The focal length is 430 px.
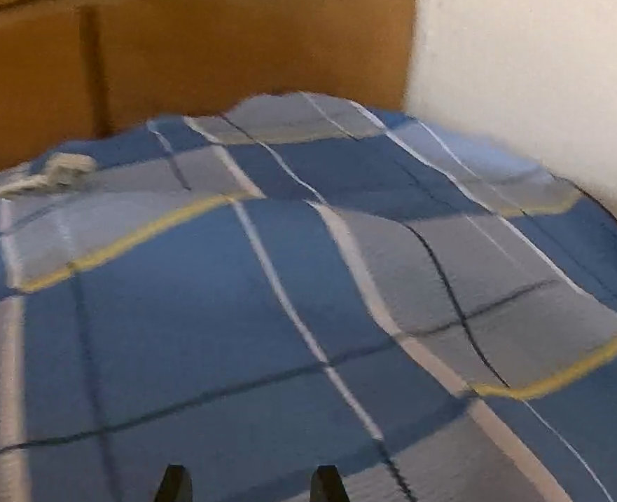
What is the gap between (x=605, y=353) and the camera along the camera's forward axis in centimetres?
18.4

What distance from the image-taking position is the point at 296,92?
0.479m

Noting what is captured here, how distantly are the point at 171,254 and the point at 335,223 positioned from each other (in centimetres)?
8.4

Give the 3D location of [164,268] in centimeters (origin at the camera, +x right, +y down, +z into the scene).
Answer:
(-7.2, 0.7, 21.0)

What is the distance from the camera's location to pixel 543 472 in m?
0.117

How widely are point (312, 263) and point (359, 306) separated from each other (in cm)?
3.1

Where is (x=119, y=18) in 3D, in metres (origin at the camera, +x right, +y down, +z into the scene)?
(-0.167, -0.240, 0.349)

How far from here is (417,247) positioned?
0.702 feet

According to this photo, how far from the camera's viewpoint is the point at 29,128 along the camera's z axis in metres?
0.353

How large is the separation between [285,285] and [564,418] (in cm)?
14.8

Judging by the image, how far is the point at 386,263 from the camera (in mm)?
212

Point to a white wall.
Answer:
(576, 49)

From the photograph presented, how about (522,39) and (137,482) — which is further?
(522,39)

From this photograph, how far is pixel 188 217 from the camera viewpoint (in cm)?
22.1

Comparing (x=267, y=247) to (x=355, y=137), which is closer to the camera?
(x=267, y=247)

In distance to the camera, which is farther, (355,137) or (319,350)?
(355,137)

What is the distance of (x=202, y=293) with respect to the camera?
0.669 ft

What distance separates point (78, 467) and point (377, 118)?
1.365 ft
